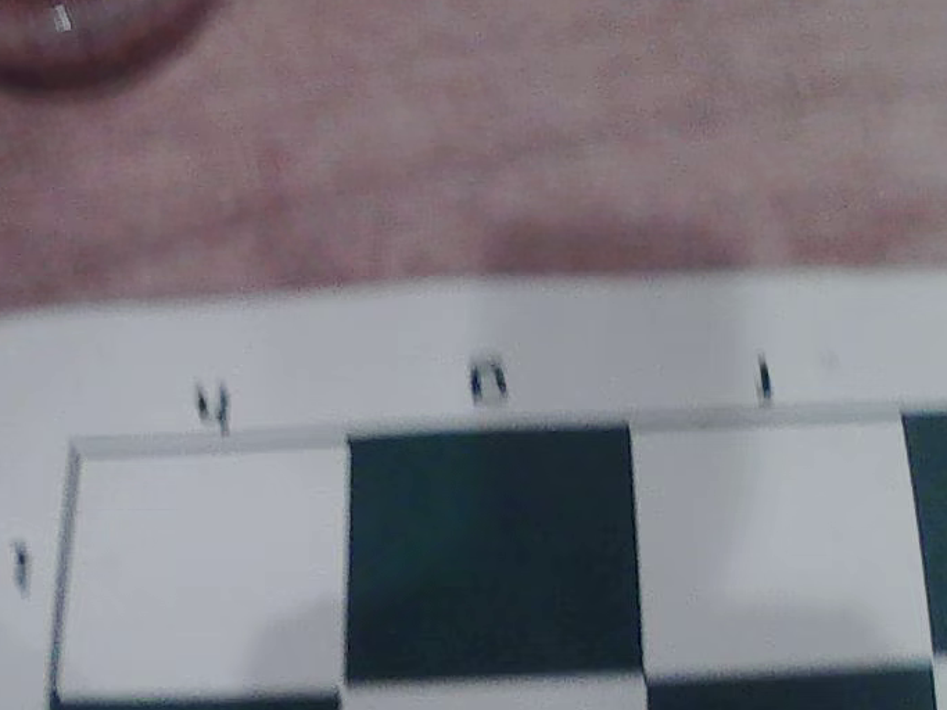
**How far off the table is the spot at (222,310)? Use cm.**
0.0

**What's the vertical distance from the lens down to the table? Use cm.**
19.7

